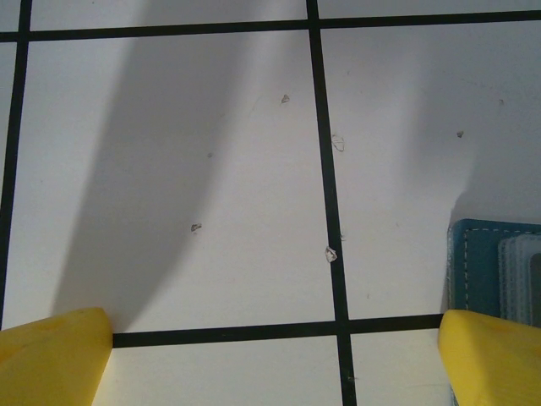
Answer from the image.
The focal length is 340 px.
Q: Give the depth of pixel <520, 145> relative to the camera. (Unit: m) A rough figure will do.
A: 0.11 m from the camera.
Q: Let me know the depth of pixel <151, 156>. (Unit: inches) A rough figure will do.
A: That's 4 in.
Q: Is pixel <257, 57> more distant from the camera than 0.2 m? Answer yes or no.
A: no
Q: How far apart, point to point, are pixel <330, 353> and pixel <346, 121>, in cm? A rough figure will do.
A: My estimate is 7 cm.
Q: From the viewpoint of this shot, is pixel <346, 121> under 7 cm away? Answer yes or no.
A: no
